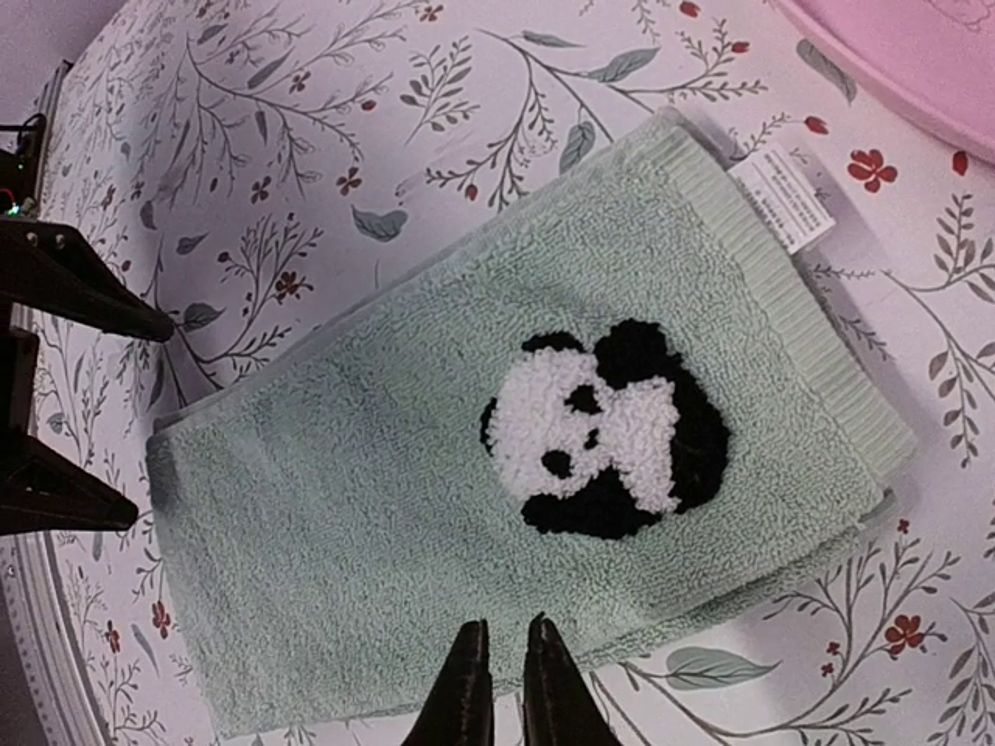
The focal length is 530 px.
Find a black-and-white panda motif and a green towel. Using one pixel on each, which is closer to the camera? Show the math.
Black-and-white panda motif: at (607, 439), depth ≈ 13.0 cm
Green towel: at (339, 519), depth ≈ 15.8 cm
Compare the depths: 13.0 < 15.8
Closer to the camera: black-and-white panda motif
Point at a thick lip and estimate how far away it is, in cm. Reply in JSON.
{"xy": [896, 97], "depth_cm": 11.0}
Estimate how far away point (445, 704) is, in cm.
6.4
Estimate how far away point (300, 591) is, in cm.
15.8
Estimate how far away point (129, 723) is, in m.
0.208
